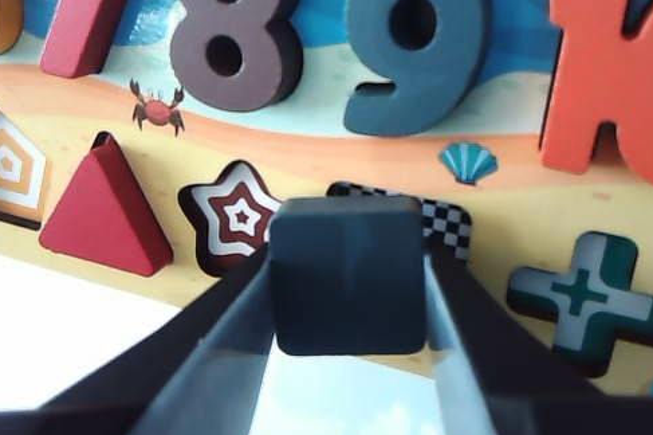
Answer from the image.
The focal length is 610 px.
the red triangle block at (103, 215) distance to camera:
6.0 inches
